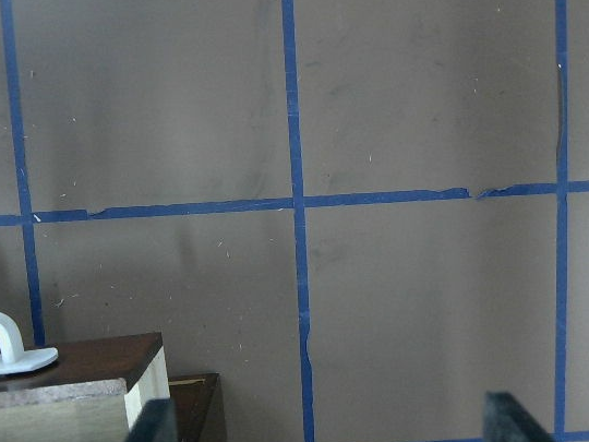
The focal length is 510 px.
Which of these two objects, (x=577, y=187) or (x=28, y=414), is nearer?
(x=28, y=414)

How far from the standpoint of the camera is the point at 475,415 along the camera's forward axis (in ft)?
1.581

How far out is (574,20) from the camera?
0.444 m

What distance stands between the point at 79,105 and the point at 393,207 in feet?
0.960

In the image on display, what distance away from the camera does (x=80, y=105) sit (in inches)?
17.39

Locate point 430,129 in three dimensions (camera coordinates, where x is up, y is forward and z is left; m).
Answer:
(0.081, 0.452, -0.120)

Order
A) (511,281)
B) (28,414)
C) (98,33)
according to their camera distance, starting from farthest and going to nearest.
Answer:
(511,281)
(98,33)
(28,414)

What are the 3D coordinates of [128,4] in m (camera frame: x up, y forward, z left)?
(0.186, 0.433, 0.143)

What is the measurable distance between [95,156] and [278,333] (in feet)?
0.753

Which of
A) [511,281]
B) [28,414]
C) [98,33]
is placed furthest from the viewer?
[511,281]

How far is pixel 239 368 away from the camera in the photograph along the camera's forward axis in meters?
0.472

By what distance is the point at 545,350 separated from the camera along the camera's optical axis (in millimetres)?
477

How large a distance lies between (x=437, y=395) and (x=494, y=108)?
269mm

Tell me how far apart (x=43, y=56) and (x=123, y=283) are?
0.692 ft

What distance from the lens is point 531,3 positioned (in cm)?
44.2

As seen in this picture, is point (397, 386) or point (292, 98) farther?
point (397, 386)

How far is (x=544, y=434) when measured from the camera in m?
0.120

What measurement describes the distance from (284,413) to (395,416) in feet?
0.346

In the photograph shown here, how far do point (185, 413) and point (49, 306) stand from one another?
0.562 ft

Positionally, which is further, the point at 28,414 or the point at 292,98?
the point at 292,98

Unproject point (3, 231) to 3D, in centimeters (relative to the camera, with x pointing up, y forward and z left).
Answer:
(-1.0, 45.2, 26.2)

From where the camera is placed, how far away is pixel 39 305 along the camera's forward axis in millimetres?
460

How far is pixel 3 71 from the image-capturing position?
437 mm
